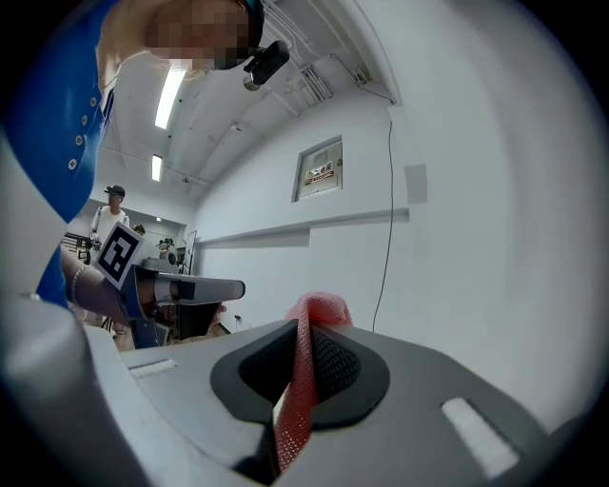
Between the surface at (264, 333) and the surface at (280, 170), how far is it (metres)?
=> About 1.591 metres
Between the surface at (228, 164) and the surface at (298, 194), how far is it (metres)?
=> About 2.357 metres
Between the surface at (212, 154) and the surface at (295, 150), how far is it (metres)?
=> About 2.088 metres
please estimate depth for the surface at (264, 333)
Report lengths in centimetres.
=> About 7.9 centimetres
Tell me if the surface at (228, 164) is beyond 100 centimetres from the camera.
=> Yes
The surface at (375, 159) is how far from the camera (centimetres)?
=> About 77.0 centimetres
